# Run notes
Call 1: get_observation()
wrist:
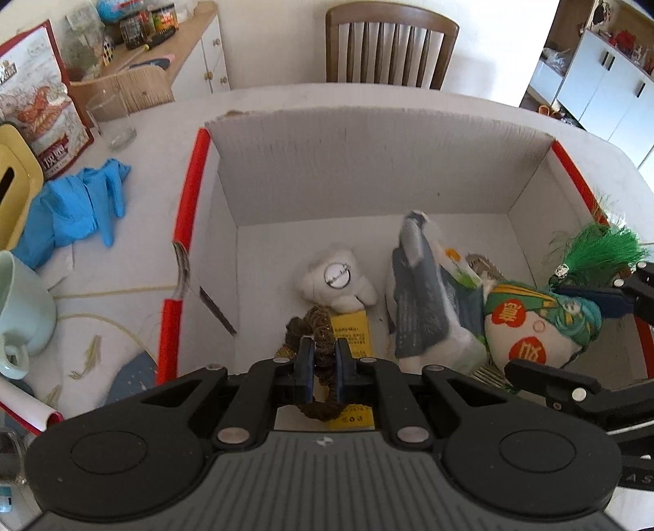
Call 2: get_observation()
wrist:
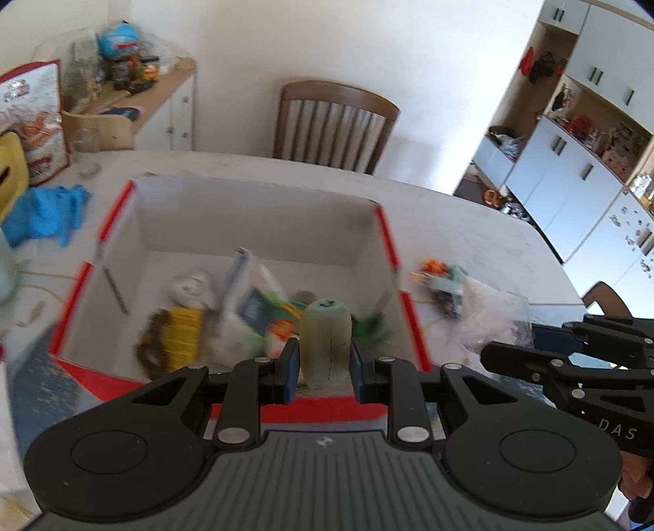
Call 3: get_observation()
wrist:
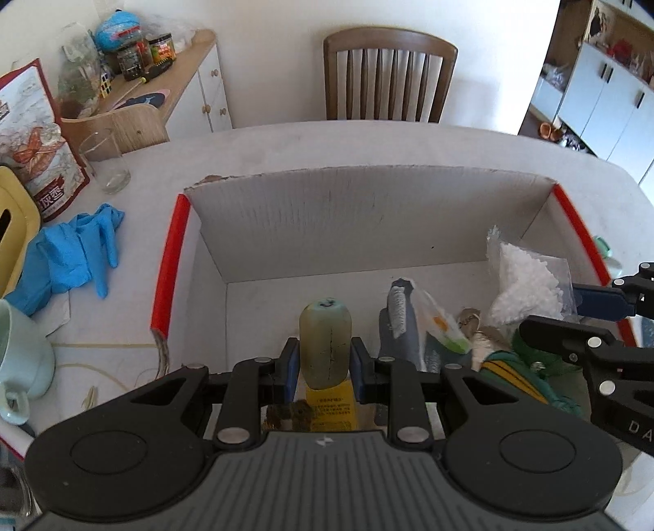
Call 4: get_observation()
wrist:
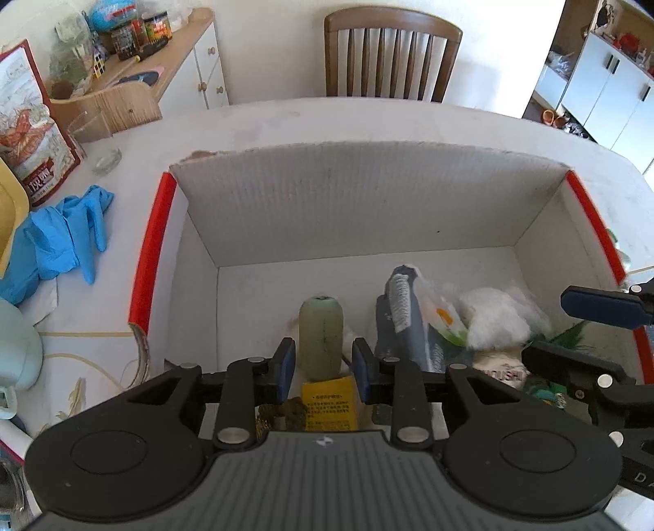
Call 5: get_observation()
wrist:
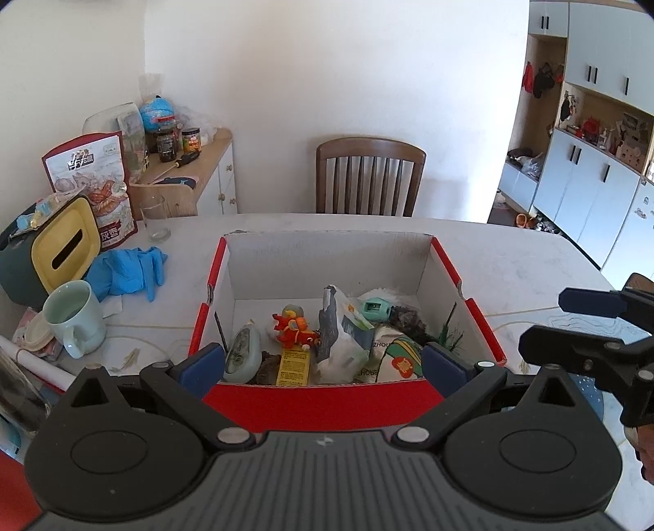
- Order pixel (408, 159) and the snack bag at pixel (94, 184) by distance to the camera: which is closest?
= snack bag at pixel (94, 184)
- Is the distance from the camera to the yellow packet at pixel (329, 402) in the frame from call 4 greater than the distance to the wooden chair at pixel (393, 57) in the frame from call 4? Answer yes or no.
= no
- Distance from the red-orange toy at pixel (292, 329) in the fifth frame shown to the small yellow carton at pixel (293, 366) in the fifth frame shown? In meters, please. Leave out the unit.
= 0.040
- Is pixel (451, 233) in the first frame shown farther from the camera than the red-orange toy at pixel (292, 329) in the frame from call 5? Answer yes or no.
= no
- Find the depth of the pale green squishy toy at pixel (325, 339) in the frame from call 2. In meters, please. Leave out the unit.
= 0.139
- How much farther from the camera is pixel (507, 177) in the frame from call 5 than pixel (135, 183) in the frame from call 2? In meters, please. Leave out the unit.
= 2.416
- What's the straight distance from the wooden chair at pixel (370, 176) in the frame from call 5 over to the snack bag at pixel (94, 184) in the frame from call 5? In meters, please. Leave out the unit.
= 1.038
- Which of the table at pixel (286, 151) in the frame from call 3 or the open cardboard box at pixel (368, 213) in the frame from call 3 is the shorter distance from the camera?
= open cardboard box
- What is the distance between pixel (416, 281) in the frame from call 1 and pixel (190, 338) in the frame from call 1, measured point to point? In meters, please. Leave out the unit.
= 0.125
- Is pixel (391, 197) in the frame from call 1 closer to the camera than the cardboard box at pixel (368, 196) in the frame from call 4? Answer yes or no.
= no
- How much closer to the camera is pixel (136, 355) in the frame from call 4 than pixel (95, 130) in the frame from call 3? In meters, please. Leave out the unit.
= 0.141
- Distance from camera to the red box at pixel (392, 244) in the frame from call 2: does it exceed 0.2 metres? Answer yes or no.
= yes
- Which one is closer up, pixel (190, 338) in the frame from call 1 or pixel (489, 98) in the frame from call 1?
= pixel (190, 338) in the frame from call 1
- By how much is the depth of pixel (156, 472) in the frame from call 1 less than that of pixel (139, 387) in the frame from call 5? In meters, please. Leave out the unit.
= 0.034
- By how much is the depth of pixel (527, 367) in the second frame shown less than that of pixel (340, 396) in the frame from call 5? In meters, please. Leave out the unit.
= 0.090
